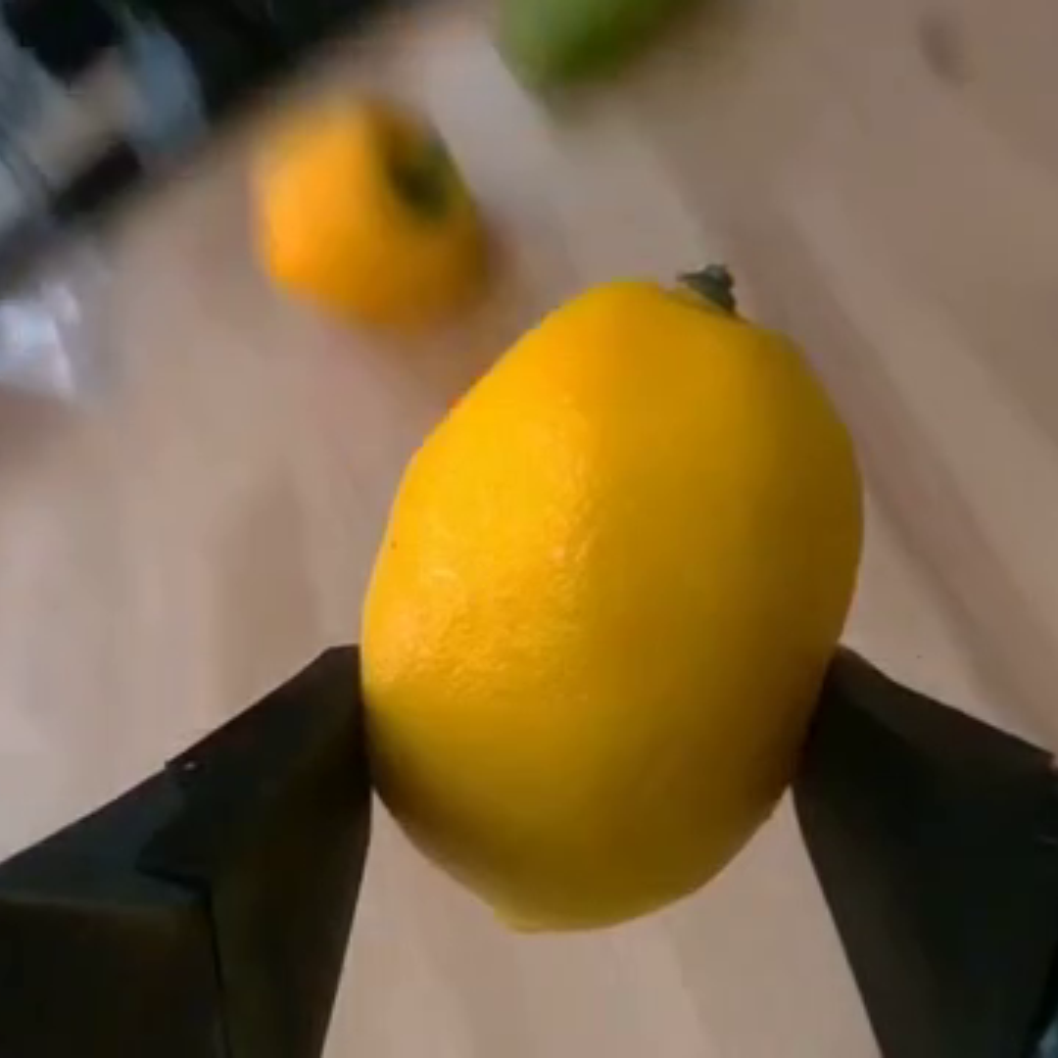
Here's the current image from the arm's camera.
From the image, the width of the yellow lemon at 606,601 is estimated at 6 centimetres.
